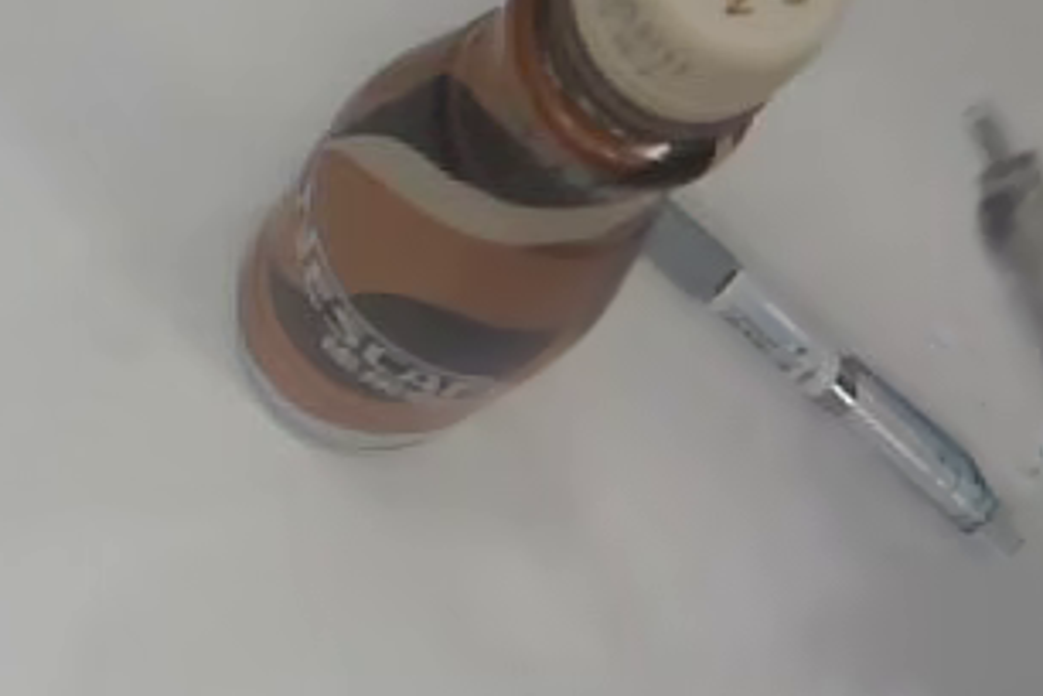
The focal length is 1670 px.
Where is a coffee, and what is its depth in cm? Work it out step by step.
Pixel: (492, 213)
Edges: (439, 39), (644, 244)
Span in pixels = √((644 - 439)² + (244 - 39)²) = 290 px
Real span ≈ 4.4 cm
Depth = focal length · real span / span in pixels = 1670 · 4.4 / 290 = 25.3 cm
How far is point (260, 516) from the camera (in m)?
0.35
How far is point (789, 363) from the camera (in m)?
0.39
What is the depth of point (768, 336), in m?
0.39
